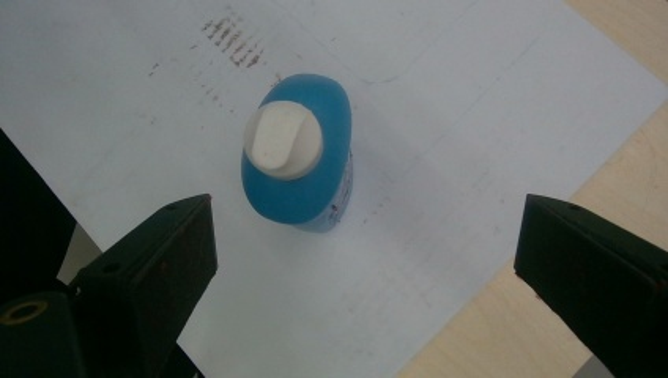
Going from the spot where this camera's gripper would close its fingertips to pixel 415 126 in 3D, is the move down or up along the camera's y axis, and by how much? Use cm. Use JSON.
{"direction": "up", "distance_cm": 7.0}

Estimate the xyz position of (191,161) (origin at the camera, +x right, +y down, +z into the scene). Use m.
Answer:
(-0.154, -0.029, 0.370)

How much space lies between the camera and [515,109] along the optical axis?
34.2 cm

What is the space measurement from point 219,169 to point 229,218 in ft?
0.175

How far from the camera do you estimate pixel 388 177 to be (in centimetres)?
34.7

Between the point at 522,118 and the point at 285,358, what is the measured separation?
33.6cm

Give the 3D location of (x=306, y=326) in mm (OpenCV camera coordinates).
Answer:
(-27, 138, 343)

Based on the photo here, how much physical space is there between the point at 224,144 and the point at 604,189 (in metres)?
0.379

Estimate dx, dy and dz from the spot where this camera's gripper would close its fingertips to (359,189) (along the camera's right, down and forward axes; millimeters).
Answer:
(18, -5, 236)

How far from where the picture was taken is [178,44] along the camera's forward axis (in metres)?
0.385

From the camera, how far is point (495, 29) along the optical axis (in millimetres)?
353

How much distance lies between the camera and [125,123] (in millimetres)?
383

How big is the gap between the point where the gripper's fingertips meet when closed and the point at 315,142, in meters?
0.061

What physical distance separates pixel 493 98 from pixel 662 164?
16.4cm

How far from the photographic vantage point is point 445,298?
328 mm

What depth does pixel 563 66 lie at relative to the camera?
1.124 ft

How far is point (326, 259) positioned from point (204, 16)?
303 millimetres

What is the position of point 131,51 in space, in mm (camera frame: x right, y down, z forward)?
(-232, -158, 390)

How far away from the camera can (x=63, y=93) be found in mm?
397

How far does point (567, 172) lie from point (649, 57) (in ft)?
0.469

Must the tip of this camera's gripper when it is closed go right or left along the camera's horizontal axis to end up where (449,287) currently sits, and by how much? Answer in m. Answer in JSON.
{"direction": "right", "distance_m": 0.103}

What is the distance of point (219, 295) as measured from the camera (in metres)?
0.354
